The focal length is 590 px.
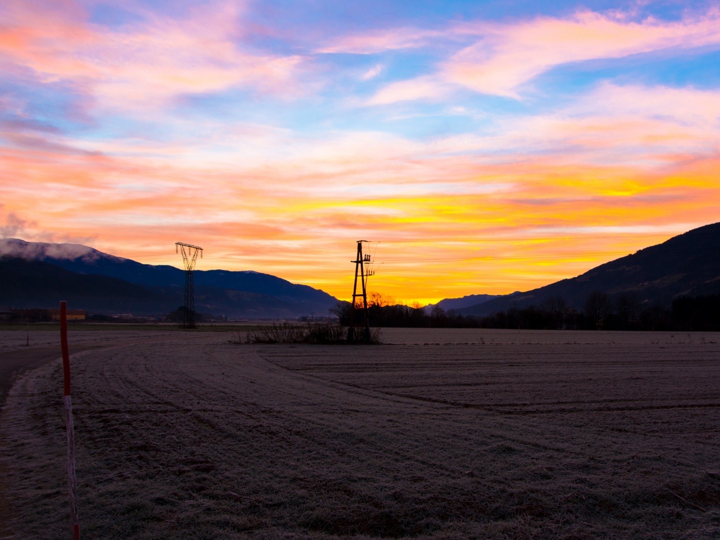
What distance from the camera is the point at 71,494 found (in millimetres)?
5659

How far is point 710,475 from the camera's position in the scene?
8345mm

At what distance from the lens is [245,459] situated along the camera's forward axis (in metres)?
9.32

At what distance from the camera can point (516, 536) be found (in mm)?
6283

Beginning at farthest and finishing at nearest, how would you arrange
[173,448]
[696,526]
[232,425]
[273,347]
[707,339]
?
1. [707,339]
2. [273,347]
3. [232,425]
4. [173,448]
5. [696,526]

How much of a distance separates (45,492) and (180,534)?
2.62 meters

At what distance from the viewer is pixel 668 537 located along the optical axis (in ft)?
20.6

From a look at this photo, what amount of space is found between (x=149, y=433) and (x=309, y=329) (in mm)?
39955

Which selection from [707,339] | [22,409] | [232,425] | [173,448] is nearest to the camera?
[173,448]

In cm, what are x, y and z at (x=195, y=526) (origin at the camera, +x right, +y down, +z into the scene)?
(-182, 286, 667)

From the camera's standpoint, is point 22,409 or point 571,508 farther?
point 22,409

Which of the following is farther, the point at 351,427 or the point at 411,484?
the point at 351,427

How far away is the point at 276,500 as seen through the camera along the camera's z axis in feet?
24.3

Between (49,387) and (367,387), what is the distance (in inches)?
388

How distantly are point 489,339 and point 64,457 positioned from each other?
5578cm

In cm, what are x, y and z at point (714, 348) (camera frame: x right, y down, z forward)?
(2745, 614, 4438)

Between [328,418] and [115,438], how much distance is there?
4.19 metres

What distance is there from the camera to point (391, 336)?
69647 millimetres

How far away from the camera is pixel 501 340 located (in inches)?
2430

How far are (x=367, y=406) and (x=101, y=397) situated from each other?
713 centimetres

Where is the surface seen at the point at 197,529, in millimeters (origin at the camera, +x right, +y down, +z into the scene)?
(-1785, 2860, 6575)

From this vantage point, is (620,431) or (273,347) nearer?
(620,431)

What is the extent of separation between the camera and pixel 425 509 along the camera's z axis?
7.04 m
